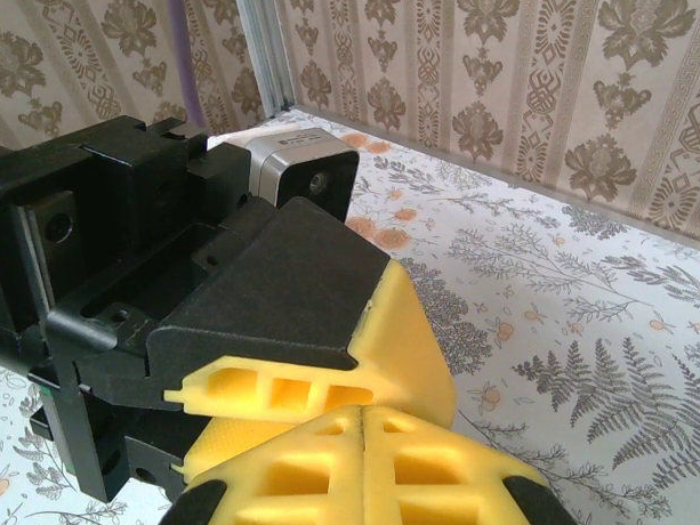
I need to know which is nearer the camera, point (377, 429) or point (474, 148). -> point (377, 429)
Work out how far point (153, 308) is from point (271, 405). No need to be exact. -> 33 mm
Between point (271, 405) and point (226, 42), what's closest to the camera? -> point (271, 405)
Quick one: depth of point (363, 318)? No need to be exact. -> 92 mm
